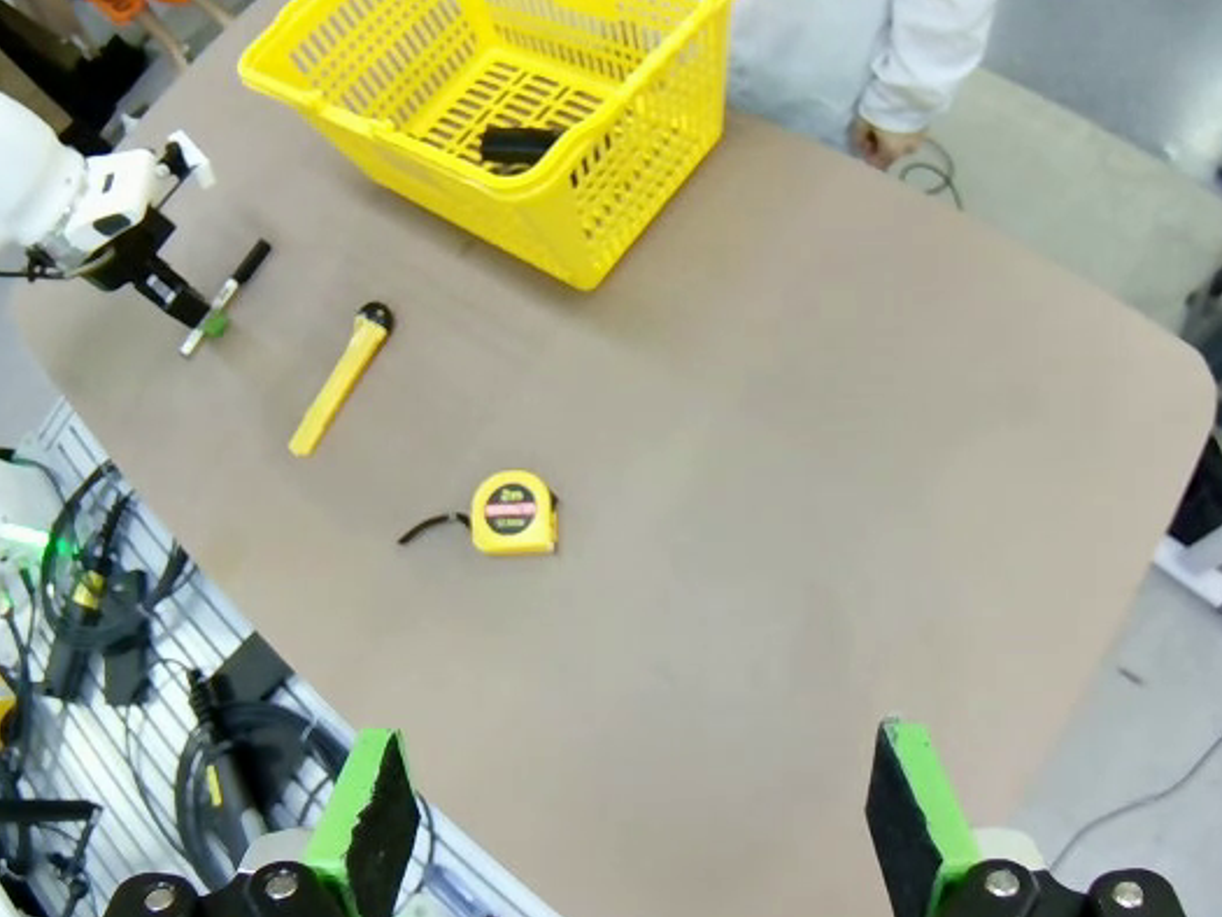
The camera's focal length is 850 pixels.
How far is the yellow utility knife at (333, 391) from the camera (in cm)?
70.7
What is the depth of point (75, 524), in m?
0.88
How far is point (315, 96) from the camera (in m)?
0.54
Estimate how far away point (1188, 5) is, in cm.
170.0
